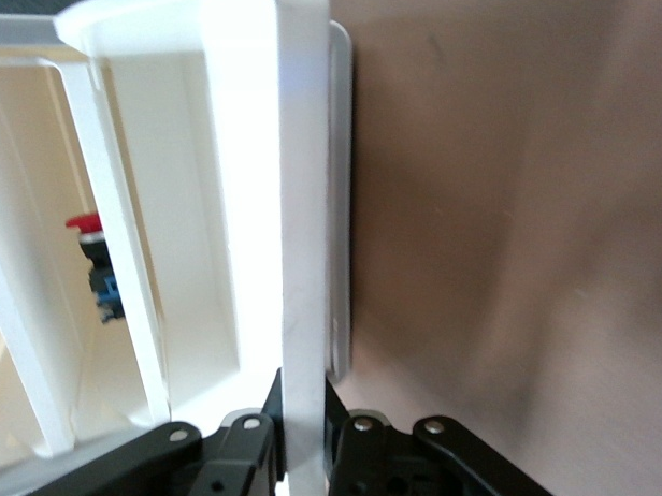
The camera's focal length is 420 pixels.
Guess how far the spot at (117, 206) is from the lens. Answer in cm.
23.2 cm
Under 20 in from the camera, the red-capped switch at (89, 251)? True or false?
true
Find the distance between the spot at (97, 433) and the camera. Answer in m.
0.290 m
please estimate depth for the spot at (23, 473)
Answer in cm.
25.7 cm
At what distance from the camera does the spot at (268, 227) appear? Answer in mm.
220 mm
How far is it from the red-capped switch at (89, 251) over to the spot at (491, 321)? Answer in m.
0.260 m
